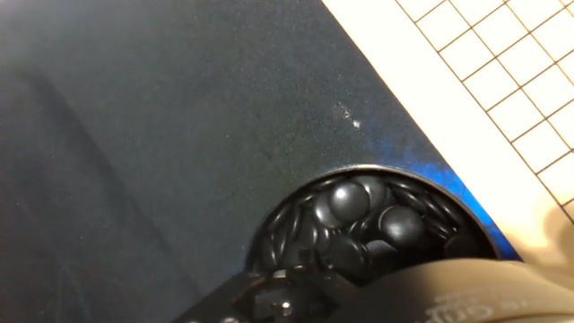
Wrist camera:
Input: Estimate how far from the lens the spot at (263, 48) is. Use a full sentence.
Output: Looking through the camera, the spot at (263, 48) is about 10.4 in away.
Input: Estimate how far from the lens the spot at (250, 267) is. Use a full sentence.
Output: Looking through the camera, the spot at (250, 267) is about 8.5 in away.
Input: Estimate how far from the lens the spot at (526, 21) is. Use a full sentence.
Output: Looking through the camera, the spot at (526, 21) is about 9.4 in away.
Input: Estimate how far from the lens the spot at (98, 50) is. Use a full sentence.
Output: Looking through the camera, the spot at (98, 50) is about 11.1 in away.
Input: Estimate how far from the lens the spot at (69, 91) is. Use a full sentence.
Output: Looking through the camera, the spot at (69, 91) is about 11.3 in away.
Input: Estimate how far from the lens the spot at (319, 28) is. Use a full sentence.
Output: Looking through the camera, the spot at (319, 28) is about 10.2 in away.
